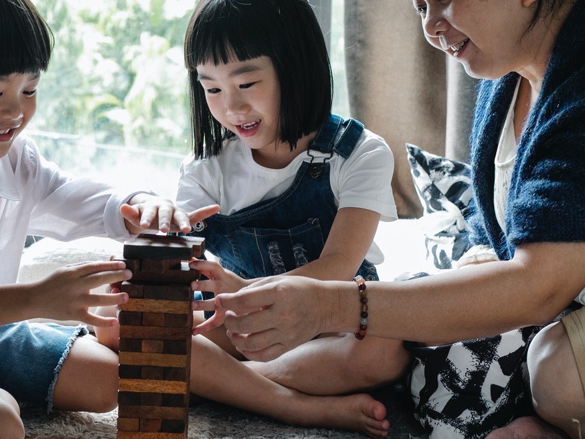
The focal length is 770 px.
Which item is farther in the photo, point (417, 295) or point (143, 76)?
point (143, 76)

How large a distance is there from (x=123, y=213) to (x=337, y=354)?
1.42 ft

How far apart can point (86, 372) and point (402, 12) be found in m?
1.52

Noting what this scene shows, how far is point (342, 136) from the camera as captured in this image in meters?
1.49

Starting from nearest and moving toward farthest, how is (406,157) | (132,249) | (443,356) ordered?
(132,249), (443,356), (406,157)

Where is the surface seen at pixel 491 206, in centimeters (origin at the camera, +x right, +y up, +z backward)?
(35, 2, -136)

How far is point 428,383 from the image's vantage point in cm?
126

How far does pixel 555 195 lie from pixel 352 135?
53 centimetres

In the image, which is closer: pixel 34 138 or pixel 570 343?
pixel 570 343

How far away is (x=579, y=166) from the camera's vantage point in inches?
40.7

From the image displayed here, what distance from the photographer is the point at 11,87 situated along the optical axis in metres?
1.22

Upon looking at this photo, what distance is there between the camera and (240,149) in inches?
61.3

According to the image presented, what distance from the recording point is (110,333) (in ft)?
4.54

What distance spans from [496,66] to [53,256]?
3.70 feet

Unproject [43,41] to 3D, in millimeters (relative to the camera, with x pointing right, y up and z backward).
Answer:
(-418, 299, -1275)

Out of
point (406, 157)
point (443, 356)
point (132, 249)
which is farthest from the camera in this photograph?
point (406, 157)

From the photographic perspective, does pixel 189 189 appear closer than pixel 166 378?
No

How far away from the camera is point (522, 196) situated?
1080mm

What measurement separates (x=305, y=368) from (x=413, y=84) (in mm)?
1267

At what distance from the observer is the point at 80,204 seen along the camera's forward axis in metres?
1.43

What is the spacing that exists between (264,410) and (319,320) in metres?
0.33

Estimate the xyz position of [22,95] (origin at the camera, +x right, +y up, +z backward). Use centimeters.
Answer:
(-45, 20, -126)

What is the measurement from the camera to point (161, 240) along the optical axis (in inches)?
40.2
